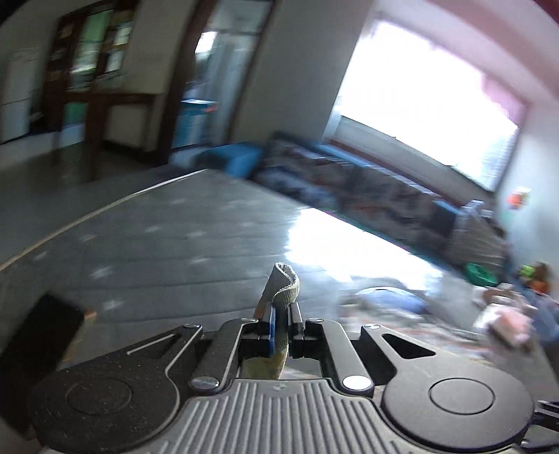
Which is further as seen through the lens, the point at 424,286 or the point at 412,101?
the point at 412,101

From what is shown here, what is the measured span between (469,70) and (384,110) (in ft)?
4.077

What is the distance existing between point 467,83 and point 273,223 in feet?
10.005

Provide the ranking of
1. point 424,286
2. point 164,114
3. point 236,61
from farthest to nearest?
point 236,61
point 164,114
point 424,286

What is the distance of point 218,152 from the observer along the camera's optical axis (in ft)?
4.684

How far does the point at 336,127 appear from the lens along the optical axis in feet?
7.918

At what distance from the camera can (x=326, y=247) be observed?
0.547 meters

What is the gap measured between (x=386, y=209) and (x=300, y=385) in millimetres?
1940

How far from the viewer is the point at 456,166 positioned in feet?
7.776

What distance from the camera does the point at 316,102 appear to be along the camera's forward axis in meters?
1.857

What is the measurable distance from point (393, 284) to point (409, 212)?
1.509 m

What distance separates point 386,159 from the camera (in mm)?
2404

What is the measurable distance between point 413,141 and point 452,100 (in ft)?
2.421

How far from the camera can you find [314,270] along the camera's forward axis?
0.456 m

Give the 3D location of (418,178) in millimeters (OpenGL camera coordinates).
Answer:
(1349, 658, -2237)

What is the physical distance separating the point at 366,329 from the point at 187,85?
2915 mm

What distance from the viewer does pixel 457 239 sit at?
1.742m

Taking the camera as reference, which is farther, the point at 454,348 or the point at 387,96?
the point at 387,96

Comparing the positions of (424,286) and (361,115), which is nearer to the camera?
(424,286)

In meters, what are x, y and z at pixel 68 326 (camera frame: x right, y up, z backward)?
(-0.220, -0.084, -0.192)

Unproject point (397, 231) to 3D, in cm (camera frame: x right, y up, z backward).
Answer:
(86.8, 10.4, -180.1)

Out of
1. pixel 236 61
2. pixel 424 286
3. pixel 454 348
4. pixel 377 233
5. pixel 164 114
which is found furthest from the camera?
pixel 236 61

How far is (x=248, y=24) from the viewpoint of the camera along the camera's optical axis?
8.721 feet
